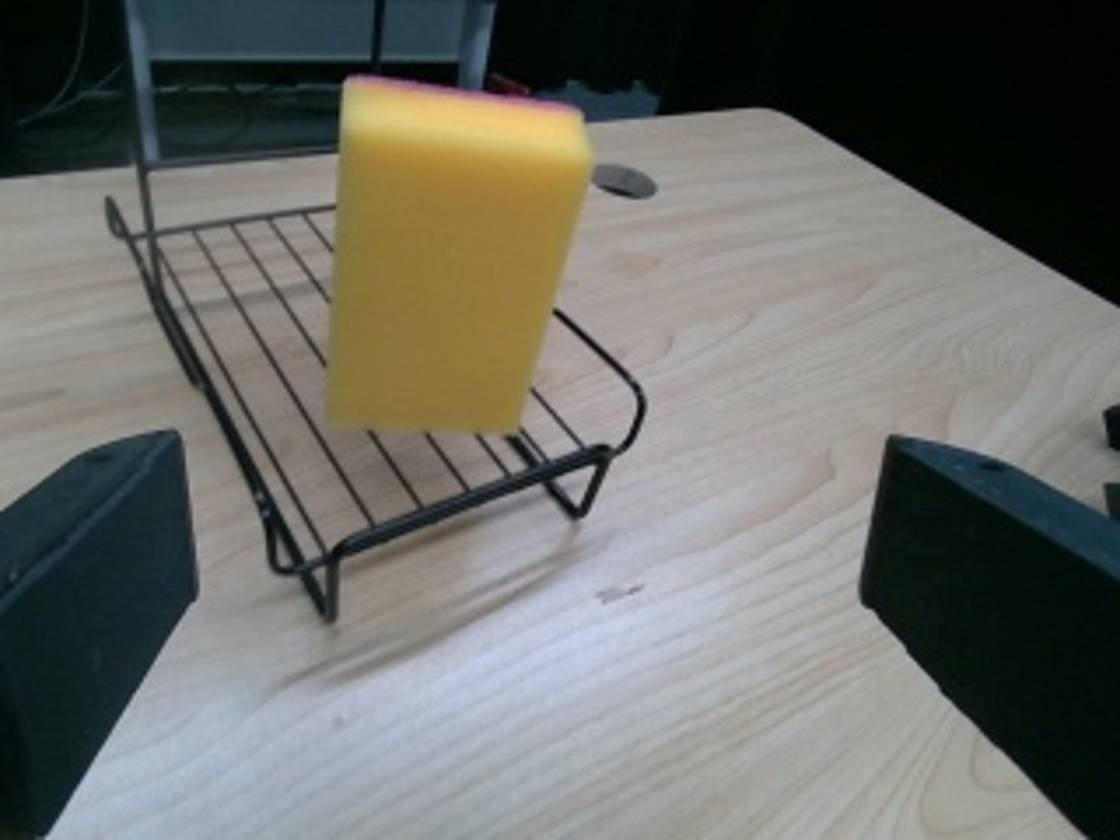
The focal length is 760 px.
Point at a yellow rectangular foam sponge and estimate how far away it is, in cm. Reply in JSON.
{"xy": [467, 166], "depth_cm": 20.4}
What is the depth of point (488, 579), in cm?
27.4
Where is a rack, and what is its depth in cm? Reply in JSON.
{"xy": [348, 488], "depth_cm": 29.4}
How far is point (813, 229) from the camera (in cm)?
51.8
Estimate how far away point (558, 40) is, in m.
2.177
